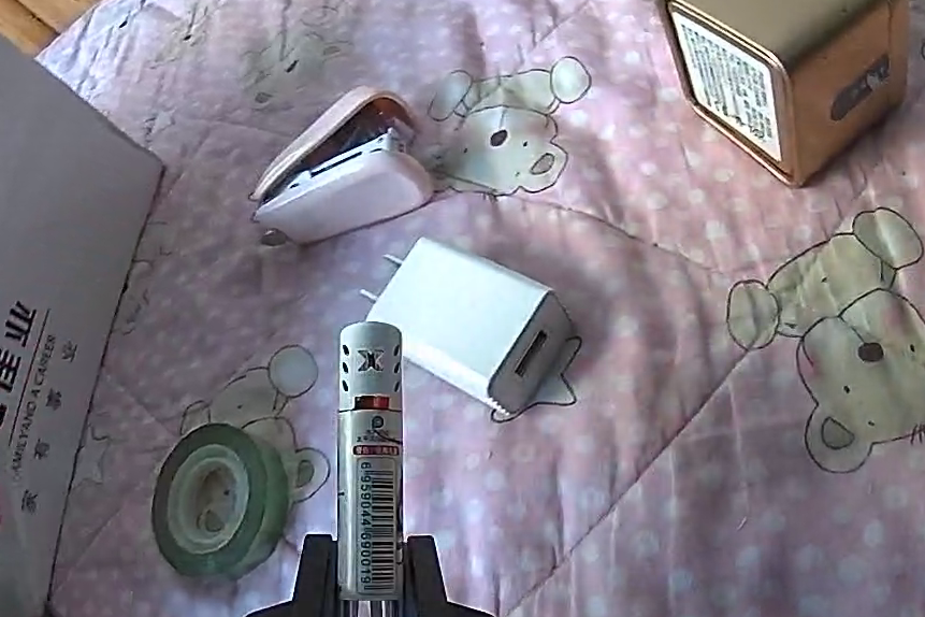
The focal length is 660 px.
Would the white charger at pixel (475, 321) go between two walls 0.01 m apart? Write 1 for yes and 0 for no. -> 0
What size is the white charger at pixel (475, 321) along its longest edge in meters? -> Maybe 0.047 m.
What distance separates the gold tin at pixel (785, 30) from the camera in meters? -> The depth is 0.107 m.
